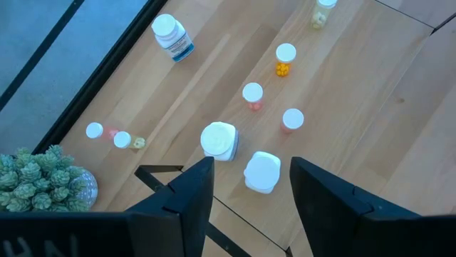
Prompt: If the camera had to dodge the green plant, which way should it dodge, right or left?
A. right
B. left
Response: A.

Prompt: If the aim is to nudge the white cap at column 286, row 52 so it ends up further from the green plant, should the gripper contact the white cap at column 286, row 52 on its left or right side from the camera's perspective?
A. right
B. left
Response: B.

